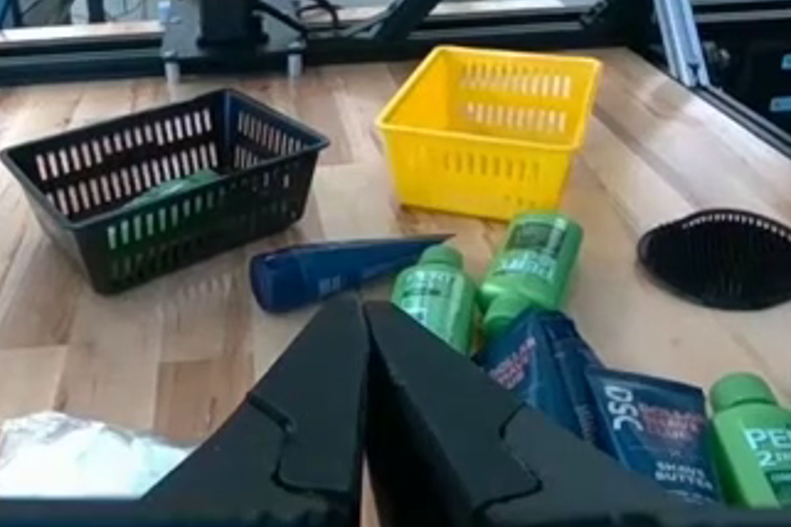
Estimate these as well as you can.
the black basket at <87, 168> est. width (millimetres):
153
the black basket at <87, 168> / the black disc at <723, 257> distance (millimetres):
355
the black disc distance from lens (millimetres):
414
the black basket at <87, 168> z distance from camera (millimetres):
475
